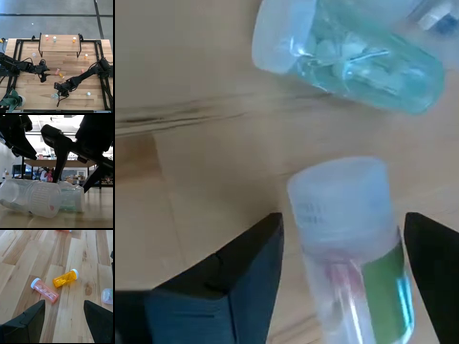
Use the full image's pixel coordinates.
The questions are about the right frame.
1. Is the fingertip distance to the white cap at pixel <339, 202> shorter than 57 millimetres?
Yes
